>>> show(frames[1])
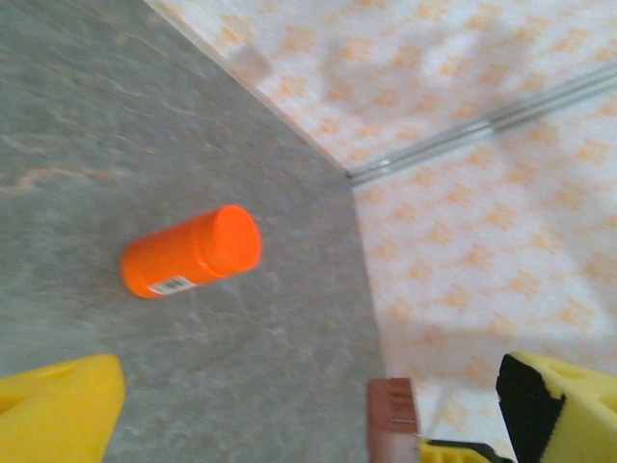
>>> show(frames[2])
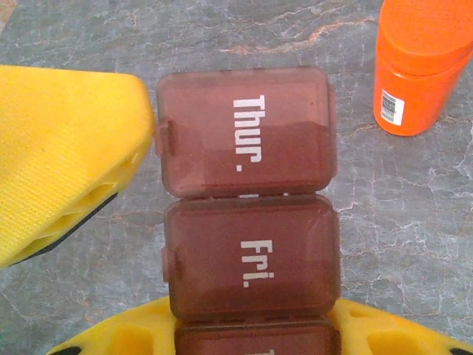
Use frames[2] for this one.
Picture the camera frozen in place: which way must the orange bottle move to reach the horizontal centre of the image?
left
